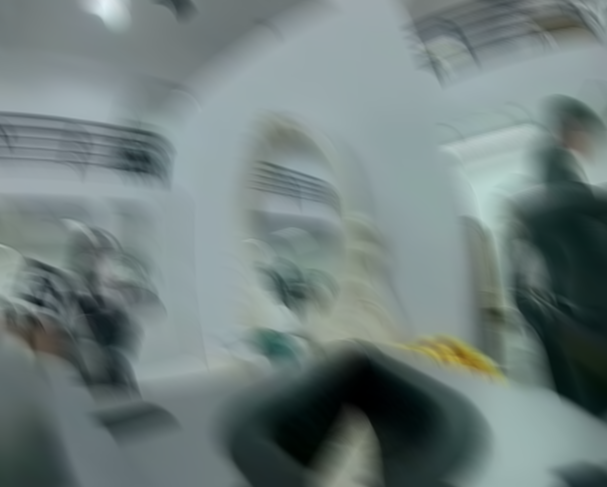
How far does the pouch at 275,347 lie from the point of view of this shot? 538 millimetres.
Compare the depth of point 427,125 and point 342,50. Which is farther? Point 342,50.
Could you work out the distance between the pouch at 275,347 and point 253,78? 1221 millimetres.
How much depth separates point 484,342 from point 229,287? 839 millimetres.
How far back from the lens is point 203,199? 1435 millimetres.
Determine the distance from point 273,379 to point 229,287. 1131 millimetres.
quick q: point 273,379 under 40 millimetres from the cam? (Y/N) N.
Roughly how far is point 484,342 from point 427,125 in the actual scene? 466 millimetres.
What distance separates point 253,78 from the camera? 984 millimetres.
